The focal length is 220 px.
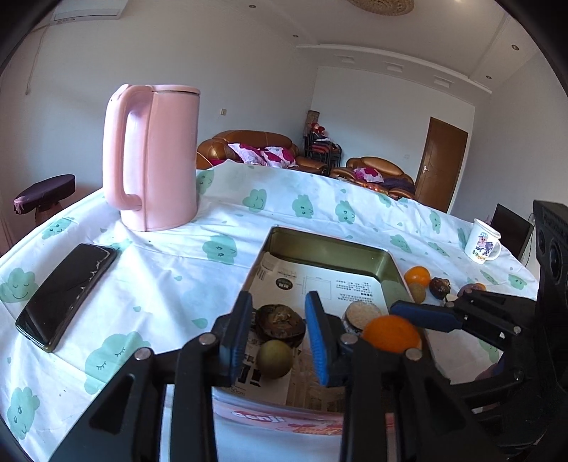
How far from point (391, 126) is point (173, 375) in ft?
15.477

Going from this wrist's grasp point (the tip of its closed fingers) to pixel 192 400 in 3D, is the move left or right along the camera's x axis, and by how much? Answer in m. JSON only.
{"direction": "left", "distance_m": 0.024}

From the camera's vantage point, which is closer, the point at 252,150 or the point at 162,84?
the point at 162,84

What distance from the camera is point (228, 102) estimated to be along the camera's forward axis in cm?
246.6

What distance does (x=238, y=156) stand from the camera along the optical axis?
7.809ft

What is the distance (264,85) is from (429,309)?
3743mm

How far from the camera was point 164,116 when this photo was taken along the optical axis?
22.2 cm

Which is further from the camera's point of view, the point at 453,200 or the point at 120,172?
the point at 453,200

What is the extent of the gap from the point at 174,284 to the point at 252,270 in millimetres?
84

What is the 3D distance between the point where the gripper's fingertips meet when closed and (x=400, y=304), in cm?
9.1

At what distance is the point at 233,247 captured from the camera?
0.275 metres

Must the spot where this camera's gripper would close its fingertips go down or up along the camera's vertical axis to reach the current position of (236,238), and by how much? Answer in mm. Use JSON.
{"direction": "up", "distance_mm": 40}

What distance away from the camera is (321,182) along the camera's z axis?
46.1cm

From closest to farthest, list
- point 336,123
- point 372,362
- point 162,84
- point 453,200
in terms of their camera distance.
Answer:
point 372,362
point 162,84
point 453,200
point 336,123

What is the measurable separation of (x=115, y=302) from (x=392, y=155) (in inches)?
181.47

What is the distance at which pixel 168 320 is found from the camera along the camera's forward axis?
0.516 feet

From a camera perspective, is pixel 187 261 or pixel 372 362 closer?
pixel 372 362

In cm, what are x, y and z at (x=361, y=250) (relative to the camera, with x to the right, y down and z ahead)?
(10.1, 0.8, 24.7)

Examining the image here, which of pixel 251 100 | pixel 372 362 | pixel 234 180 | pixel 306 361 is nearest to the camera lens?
pixel 372 362

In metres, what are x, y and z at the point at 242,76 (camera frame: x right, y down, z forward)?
(-0.510, -2.381, 2.409)

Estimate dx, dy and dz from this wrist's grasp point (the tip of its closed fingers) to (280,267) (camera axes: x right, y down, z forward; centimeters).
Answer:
(0.3, -0.6, 12.4)

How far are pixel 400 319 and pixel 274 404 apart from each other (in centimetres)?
9.4

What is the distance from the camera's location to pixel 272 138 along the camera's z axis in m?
3.193

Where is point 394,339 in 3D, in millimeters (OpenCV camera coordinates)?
(69, 57, 106)

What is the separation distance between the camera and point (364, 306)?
6.83 inches

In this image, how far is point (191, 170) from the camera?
0.308m

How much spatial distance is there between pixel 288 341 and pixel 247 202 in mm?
310
